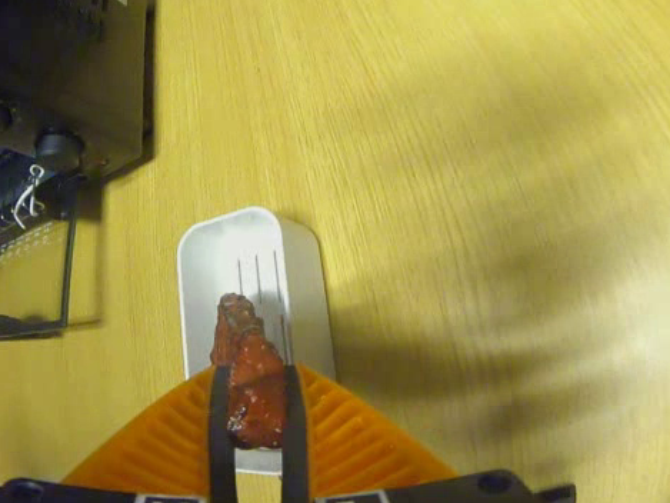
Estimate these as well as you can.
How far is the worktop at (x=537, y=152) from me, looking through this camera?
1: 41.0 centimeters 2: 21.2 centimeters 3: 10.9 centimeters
2
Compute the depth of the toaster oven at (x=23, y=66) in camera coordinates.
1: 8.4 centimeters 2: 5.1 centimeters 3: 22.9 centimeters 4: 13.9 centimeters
3
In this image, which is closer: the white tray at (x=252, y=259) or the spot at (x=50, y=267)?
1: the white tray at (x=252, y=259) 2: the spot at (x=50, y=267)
1
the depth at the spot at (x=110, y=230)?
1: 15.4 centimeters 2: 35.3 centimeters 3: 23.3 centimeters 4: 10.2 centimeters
2
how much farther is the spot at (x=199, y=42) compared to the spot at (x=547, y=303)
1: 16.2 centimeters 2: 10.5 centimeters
1
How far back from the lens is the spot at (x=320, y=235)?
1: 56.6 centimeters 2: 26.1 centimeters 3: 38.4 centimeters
2
